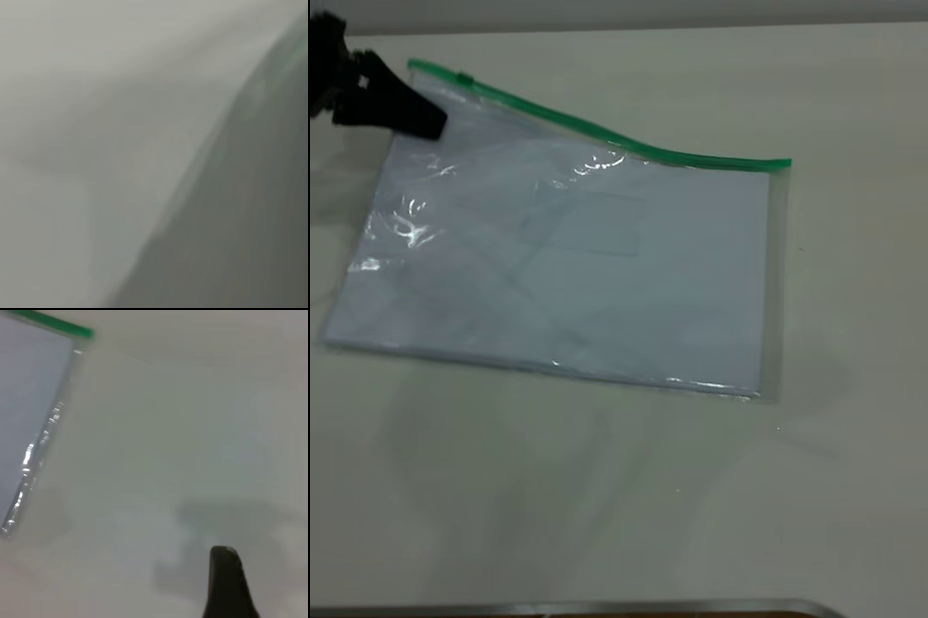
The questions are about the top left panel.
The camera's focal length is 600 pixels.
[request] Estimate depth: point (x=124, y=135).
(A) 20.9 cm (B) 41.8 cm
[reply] A
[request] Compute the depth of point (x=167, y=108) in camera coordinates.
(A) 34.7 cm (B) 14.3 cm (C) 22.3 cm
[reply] C
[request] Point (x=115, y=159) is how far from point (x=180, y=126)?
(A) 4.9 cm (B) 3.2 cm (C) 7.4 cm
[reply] B
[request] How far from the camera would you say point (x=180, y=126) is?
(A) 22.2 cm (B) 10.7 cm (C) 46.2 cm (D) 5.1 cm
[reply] A
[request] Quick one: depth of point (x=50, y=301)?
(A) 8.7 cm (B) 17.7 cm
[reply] B
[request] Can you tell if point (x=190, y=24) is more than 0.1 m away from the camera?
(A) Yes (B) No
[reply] A
